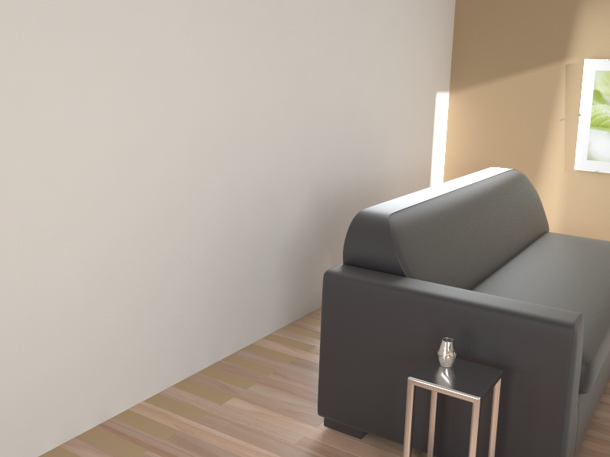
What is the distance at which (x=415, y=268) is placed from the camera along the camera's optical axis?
2630 millimetres

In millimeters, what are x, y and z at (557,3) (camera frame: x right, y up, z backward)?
(1866, 1662, -4900)

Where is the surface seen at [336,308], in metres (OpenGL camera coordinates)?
(0.12, -0.30, -2.58)

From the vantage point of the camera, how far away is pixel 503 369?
2275 millimetres

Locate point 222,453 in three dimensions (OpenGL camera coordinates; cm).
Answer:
(-30, -82, -255)

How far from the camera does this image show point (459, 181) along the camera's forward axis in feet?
11.9

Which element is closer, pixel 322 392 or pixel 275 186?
pixel 322 392

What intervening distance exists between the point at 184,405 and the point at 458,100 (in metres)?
3.55

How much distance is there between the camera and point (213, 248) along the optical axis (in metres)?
3.15

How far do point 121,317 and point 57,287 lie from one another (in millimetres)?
363

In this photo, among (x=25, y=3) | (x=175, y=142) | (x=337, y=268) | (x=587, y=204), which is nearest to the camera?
(x=25, y=3)

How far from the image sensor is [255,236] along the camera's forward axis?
3.43 meters

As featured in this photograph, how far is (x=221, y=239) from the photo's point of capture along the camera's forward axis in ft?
10.5

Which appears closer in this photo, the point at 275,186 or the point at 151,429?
the point at 151,429

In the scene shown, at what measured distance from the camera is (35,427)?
245 cm

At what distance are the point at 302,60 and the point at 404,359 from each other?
1.77 metres

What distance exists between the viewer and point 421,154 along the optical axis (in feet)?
16.9

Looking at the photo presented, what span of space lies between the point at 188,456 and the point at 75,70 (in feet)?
4.74

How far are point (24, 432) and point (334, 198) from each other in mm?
2213

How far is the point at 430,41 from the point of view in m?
4.97

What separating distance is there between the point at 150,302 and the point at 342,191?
1.65m

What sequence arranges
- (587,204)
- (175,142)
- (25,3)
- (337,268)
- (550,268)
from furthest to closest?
1. (587,204)
2. (550,268)
3. (175,142)
4. (337,268)
5. (25,3)
